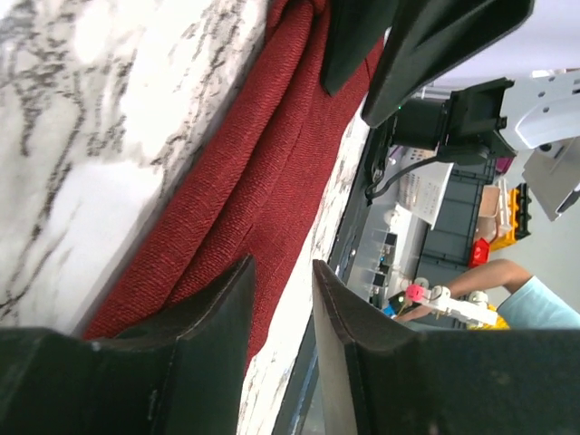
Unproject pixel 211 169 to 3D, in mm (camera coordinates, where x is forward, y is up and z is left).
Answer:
(113, 17, 26)

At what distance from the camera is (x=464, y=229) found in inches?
91.70

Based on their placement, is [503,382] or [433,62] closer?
[503,382]

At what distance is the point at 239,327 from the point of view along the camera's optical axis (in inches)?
4.43

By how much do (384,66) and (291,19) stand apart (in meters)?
0.043

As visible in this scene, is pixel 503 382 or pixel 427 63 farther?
pixel 427 63

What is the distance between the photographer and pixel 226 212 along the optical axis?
12.4cm

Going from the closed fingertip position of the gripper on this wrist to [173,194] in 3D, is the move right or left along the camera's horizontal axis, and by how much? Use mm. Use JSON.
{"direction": "left", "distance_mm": 30}

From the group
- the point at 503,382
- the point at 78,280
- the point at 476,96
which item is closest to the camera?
the point at 503,382

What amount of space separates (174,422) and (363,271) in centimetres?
58.5

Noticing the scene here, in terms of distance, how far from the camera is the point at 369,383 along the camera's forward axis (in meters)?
0.038

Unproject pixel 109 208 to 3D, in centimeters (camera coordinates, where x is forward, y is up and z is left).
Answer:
(8.6, 0.3, 4.5)

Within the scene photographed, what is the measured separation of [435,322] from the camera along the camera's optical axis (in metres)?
0.925

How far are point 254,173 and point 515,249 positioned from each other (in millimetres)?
2788

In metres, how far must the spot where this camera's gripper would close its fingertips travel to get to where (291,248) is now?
0.034

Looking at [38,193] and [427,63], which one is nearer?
[38,193]

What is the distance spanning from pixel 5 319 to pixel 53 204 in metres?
0.024

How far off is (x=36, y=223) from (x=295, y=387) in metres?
0.322

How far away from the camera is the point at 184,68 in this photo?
99 mm

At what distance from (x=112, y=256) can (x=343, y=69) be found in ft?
0.466

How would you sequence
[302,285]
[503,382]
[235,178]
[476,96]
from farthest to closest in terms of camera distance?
[476,96] → [302,285] → [235,178] → [503,382]

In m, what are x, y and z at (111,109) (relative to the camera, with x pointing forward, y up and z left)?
(0.081, 0.026, 0.041)

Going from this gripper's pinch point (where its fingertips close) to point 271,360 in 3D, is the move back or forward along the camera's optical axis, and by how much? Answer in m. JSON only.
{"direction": "forward", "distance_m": 0.097}

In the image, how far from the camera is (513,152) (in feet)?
1.269

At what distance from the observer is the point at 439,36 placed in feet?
0.485

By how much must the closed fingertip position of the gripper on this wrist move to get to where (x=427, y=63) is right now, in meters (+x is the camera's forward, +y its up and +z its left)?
(0.009, 0.090, -0.067)

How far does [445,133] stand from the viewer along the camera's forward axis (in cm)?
42.8
